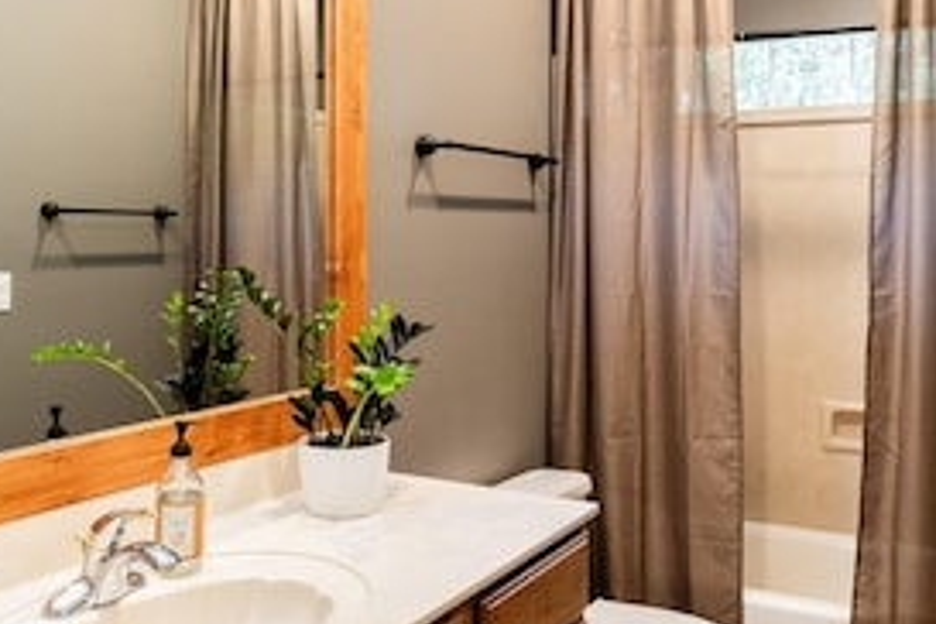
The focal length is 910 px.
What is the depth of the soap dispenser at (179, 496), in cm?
140.2
